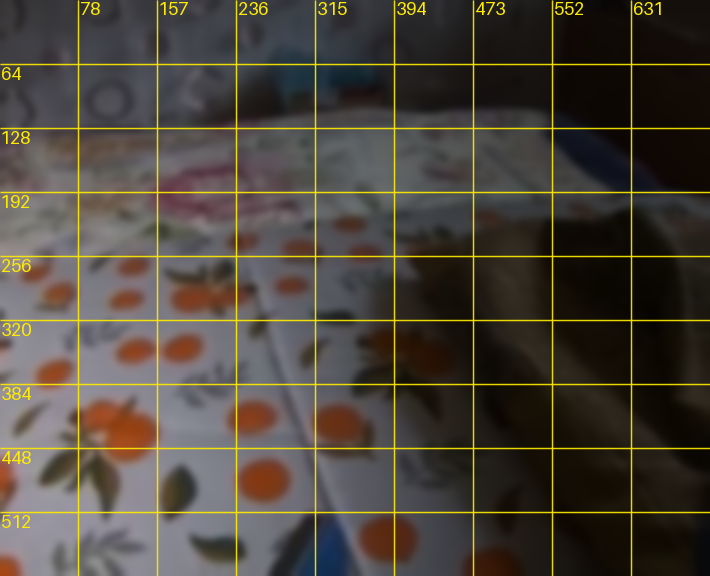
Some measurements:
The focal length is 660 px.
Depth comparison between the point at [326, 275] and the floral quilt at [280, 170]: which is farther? the floral quilt at [280, 170]
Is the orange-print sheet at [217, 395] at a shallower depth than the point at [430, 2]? yes
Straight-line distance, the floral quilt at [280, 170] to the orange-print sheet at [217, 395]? around 37.6 inches
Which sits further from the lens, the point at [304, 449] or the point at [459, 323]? the point at [459, 323]
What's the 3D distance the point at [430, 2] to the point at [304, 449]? around 77.8 inches
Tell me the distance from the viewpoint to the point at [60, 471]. around 9.1 inches
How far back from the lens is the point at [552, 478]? around 8.7 inches
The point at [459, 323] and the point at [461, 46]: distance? around 76.2 inches
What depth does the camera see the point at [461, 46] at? around 80.2 inches
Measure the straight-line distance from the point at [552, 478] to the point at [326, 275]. around 6.8 inches
